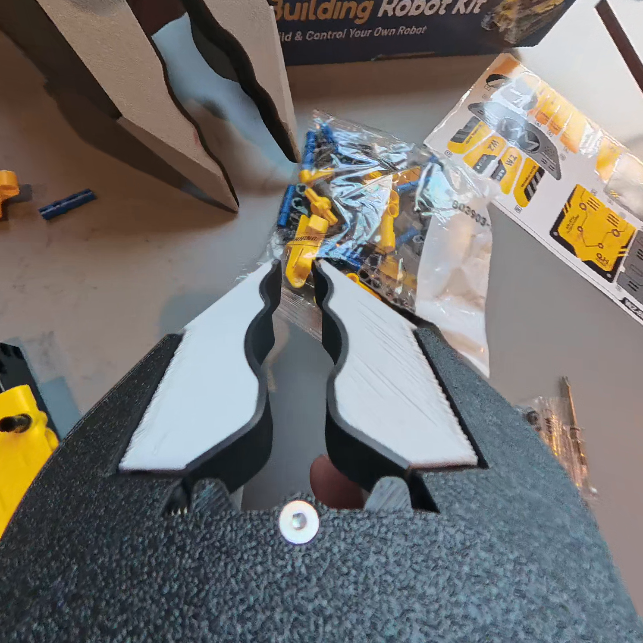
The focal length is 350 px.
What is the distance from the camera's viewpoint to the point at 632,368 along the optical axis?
8.70 inches

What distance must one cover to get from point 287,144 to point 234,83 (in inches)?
2.68

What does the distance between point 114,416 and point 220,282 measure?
104 mm

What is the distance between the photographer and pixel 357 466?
0.074 metres

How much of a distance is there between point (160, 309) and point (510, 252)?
0.665ft

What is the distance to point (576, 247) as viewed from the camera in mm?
233

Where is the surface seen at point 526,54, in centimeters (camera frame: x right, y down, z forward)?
(15.7, -20.9, 26.7)

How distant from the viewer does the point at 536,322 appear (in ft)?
0.691

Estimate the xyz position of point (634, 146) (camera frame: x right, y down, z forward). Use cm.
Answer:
(23.7, -13.6, 27.3)

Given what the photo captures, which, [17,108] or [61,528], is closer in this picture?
[61,528]

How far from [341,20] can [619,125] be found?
23.5 cm

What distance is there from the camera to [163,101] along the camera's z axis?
127 mm

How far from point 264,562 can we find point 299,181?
6.92 inches

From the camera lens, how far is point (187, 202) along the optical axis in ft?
0.560

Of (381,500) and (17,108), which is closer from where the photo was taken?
(381,500)

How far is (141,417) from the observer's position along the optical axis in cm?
7.1

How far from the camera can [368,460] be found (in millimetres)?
71

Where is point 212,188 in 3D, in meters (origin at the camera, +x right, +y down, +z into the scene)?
(-0.053, -0.064, 0.158)

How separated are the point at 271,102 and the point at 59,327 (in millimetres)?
136

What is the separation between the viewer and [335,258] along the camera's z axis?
164mm

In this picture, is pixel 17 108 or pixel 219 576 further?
pixel 17 108
